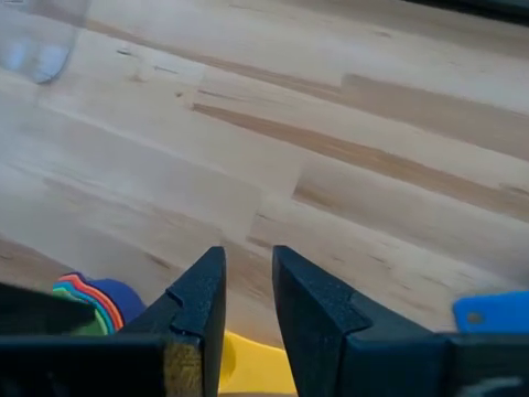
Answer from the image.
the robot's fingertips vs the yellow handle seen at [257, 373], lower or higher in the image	higher
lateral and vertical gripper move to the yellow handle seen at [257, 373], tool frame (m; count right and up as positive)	+0.019, -0.168
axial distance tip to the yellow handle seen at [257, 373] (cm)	11.5
